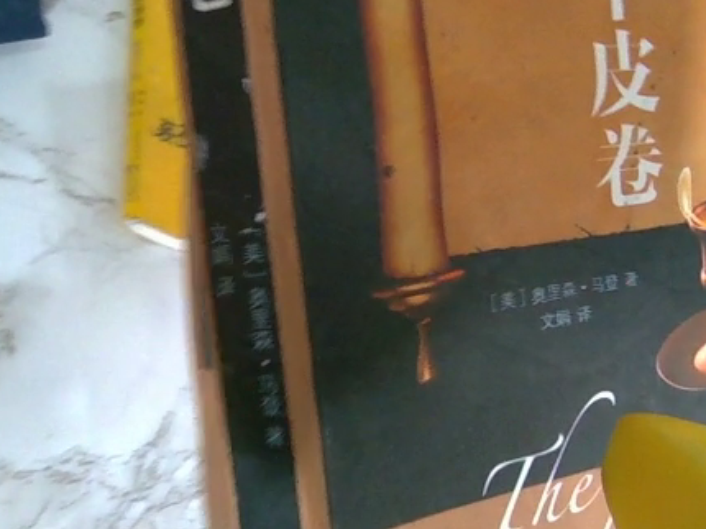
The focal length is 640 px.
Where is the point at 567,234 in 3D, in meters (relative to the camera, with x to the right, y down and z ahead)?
(0.038, -0.006, 0.120)

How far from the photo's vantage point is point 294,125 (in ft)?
0.308

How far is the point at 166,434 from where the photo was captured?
0.310 metres

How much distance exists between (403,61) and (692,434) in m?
0.066

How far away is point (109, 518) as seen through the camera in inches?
10.72

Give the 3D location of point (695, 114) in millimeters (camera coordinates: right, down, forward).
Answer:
(66, -29, 131)

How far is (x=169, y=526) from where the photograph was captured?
30.0 cm

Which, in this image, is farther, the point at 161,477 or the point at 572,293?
the point at 161,477

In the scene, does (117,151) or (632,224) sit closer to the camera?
(632,224)

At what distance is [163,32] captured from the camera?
344mm

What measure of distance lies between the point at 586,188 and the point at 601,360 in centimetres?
3.2

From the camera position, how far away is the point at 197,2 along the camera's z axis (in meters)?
0.090

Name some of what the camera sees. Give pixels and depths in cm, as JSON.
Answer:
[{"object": "book", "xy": [498, 181], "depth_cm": 11.2}]

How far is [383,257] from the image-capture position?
0.103 meters

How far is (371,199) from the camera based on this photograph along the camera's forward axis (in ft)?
0.332

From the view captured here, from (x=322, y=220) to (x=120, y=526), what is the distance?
238mm

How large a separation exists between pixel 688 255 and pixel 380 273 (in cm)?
6.9

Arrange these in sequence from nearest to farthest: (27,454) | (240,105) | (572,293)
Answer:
(240,105) < (572,293) < (27,454)
